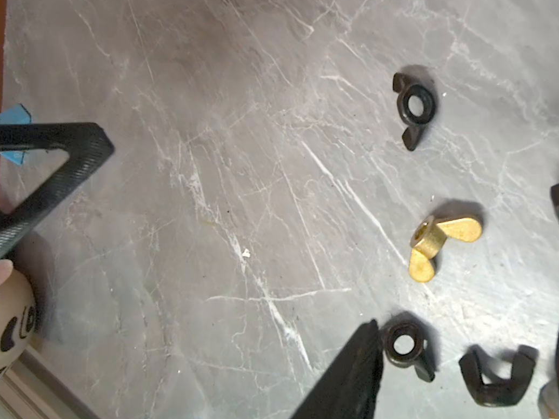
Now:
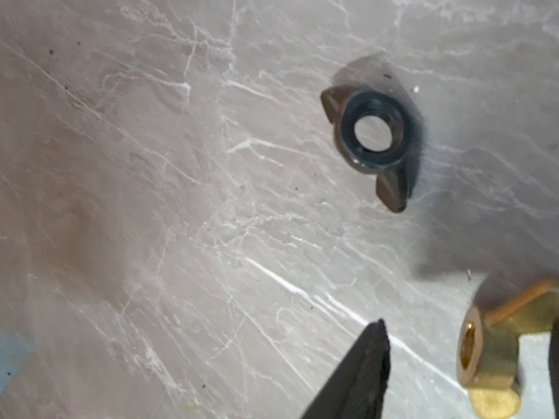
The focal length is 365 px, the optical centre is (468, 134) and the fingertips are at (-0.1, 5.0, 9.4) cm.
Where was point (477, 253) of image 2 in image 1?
[440, 188]
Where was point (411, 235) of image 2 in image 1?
[410, 166]
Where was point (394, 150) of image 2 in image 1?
[422, 119]
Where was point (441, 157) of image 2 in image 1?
[442, 133]
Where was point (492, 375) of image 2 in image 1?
[426, 249]
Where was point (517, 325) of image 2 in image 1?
[447, 232]
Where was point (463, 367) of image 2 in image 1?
[411, 241]
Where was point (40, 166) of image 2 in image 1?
[170, 22]
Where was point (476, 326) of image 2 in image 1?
[428, 224]
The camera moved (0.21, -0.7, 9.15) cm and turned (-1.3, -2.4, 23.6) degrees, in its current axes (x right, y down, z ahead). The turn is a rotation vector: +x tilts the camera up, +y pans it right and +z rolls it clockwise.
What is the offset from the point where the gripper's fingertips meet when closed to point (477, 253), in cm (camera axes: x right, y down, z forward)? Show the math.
Same point in image 1: (440, 188)
Lens distortion: small
Without the rotation = (440, 188) rotated by (1.3, 2.4, -23.6) degrees = (477, 183)
Disparity in y = 183 - 253 = -70 px
Pixels from centre = 183 - 134 = 49 px
Depth = (focal length * move down - pixels from centre * move ahead) / disparity = (365 * (-0.7) - 49 * 9.15) / (-70) = (-255.5 - 448.35) / (-70) = -703.85 / (-70) = 10.1 cm
Right of the camera: about 0.2 cm
Down from the camera: about 3.1 cm
From the fingertips = (right, down, depth) - fingertips = (0.2, 3.1, 10.1) - (-0.1, 5.0, 9.4) = (0.3, -1.9, 0.7) cm
Between the fingers? maybe
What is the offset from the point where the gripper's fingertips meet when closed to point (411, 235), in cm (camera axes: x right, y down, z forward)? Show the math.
Same point in image 1: (410, 166)
Lens distortion: small
Without the rotation = (410, 166) rotated by (1.3, 2.4, -23.6) degrees = (441, 175)
Disparity in y = 175 - 235 = -60 px
Pixels from centre = 175 - 134 = 41 px
Depth = (focal length * move down - pixels from centre * move ahead) / disparity = (365 * (-0.7) - 41 * 9.15) / (-60) = (-255.5 - 375.15) / (-60) = -630.65 / (-60) = 10.5 cm
Right of the camera: about -1.6 cm
Down from the camera: about 2.7 cm
From the fingertips = (right, down, depth) - fingertips = (-1.6, 2.7, 10.5) - (-0.1, 5.0, 9.4) = (-1.5, -2.3, 1.1) cm
Between the fingers? no
